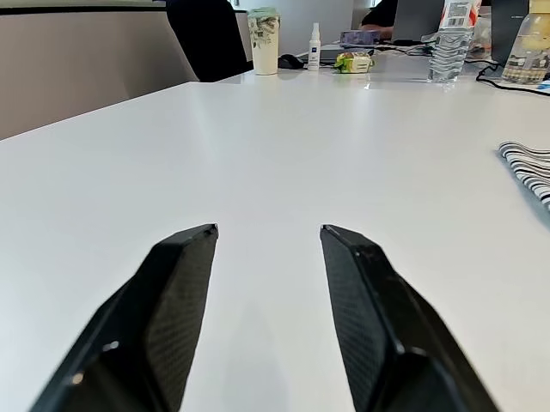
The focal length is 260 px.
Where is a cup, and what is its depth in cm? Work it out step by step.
Pixel: (265, 27)
Edges: (251, 41), (278, 41)
Apparent span = 278 - 251 = 27 px
Physical span ≈ 7.5 cm
Distance = focal length * physical span / apparent span = 260 * 7.5 / 27 = 72.2 cm
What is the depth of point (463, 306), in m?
0.142
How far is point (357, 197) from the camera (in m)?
0.231
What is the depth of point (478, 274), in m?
0.157
